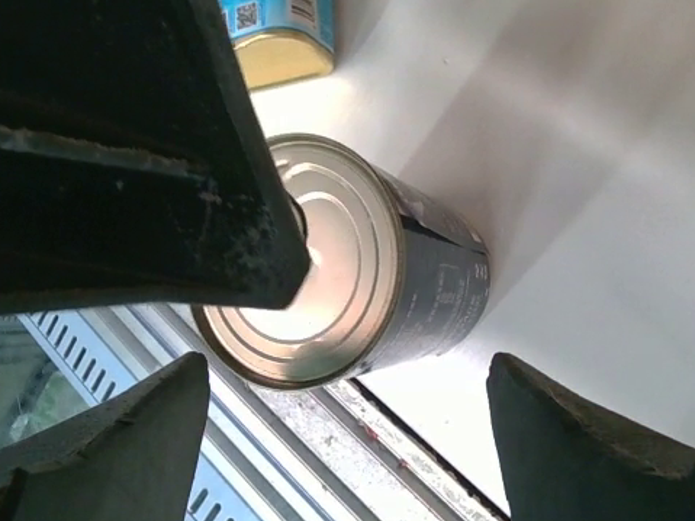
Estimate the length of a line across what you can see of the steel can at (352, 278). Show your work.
Physical size ~ 6.5 cm
Edges: (302, 388), (397, 181)
Apparent size = sqrt((397 - 302)**2 + (388 - 181)**2) = 228 px
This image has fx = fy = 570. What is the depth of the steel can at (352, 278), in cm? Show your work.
Depth = focal length * physical size / apparent size = 570 * 6.5 / 228 = 16.2 cm
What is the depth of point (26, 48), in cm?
6.4
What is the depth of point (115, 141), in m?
0.07
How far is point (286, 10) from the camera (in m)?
0.24
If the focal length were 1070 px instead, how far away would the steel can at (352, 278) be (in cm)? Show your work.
Depth = focal length * physical size / apparent size = 1070 * 6.5 / 228 = 30.5 cm
